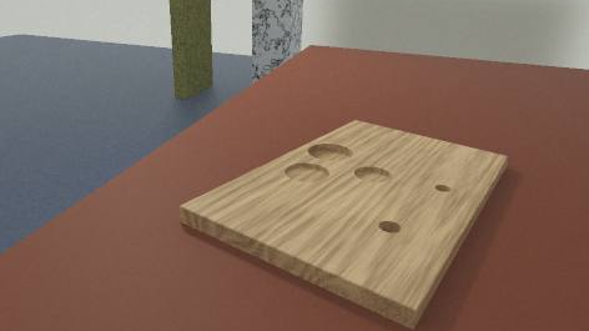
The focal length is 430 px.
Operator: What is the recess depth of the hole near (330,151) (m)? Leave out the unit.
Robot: 0.006
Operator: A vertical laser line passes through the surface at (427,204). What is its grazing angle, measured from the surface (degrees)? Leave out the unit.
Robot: 90
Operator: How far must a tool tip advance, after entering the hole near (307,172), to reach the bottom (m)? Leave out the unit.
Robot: 0.004
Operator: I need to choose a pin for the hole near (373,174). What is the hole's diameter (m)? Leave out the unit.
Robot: 0.025
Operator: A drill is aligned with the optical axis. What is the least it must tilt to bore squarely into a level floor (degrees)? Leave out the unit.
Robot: 66
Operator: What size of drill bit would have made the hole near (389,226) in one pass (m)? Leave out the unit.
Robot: 0.012
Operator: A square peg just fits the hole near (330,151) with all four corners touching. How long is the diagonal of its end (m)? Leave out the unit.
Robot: 0.034
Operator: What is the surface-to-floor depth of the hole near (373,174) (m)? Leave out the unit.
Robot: 0.004
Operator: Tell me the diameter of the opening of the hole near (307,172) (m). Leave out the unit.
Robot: 0.030
